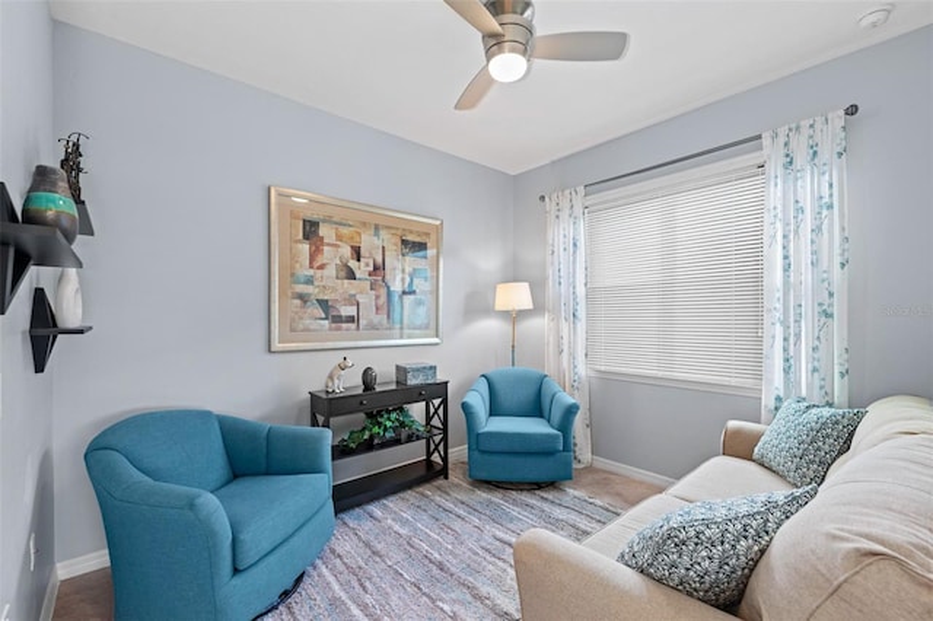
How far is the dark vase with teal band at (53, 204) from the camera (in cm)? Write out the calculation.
Endpoints: (38, 164), (71, 244)
True size ~ 28.7 cm
Size in pixels = sqrt((71 - 38)**2 + (244 - 164)**2) = 87 px
Focal length ~ 420 px
Distance = focal length * true size / size in pixels = 420 * 28.7 / 87 = 138.6 cm
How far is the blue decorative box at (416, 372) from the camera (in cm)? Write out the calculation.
Endpoints: (395, 374), (437, 372)
True size ~ 32.3 cm
Size in pixels = sqrt((437 - 395)**2 + (374 - 372)**2) = 42 px
Distance = focal length * true size / size in pixels = 420 * 32.3 / 42 = 323.0 cm
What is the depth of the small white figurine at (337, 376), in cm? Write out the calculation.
Endpoints: (345, 356), (330, 393)
True size ~ 27.3 cm
Size in pixels = sqrt((345 - 330)**2 + (393 - 356)**2) = 40 px
Distance = focal length * true size / size in pixels = 420 * 27.3 / 40 = 286.6 cm
